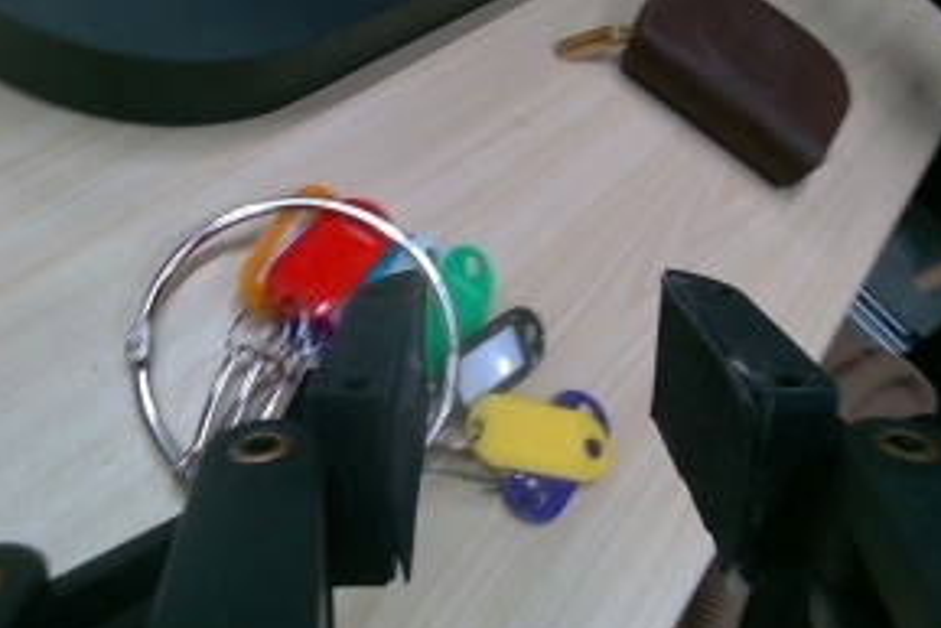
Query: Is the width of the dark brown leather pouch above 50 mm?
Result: yes
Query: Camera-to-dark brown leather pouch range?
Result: 306 mm
